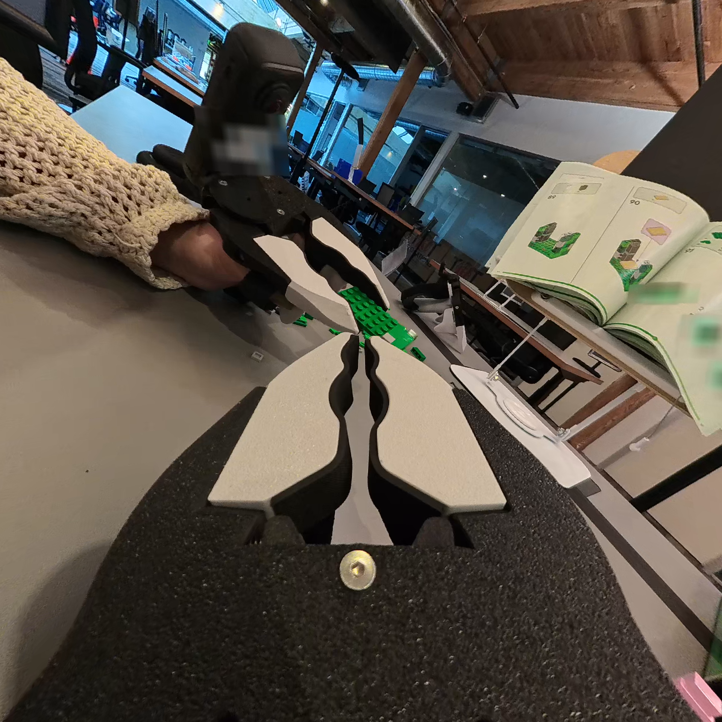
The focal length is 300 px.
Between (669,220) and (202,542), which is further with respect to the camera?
(669,220)

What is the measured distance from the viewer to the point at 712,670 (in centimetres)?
23.4

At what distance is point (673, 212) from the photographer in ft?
1.183

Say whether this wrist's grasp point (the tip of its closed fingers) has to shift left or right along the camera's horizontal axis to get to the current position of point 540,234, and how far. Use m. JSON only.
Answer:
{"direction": "right", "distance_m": 0.242}

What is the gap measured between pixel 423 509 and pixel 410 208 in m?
4.330

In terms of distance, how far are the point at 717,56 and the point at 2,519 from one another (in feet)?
16.996

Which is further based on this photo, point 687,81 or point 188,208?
point 687,81

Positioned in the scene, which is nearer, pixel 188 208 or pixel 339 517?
pixel 339 517

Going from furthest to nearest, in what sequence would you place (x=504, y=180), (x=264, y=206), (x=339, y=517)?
(x=504, y=180), (x=264, y=206), (x=339, y=517)

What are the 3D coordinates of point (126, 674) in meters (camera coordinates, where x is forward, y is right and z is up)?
(0.039, -0.030, -0.041)

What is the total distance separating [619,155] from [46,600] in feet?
2.140

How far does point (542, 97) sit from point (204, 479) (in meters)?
6.047

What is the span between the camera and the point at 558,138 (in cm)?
391.6

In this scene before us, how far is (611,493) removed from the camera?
0.453 meters

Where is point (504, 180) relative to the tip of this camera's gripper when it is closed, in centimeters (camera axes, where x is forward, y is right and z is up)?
(444.5, 216.7, 272.7)

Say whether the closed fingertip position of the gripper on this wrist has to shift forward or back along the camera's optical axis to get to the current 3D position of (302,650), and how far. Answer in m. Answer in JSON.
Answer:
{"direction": "back", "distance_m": 0.102}

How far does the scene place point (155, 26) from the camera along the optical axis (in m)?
2.961

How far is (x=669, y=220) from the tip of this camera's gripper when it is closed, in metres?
0.454

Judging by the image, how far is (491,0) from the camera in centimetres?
339.9

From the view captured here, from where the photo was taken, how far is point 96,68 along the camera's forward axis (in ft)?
7.907

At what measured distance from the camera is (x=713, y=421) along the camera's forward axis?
1.082 ft

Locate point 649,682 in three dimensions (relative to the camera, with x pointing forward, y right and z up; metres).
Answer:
(0.042, 0.040, -0.044)

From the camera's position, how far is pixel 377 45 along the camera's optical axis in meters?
4.271

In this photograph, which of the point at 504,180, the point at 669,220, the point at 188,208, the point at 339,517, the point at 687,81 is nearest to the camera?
the point at 339,517

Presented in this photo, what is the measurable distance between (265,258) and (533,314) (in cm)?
298.9

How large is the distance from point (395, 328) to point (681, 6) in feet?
15.474

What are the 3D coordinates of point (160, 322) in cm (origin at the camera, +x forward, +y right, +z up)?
(21.8, -14.4, 2.8)
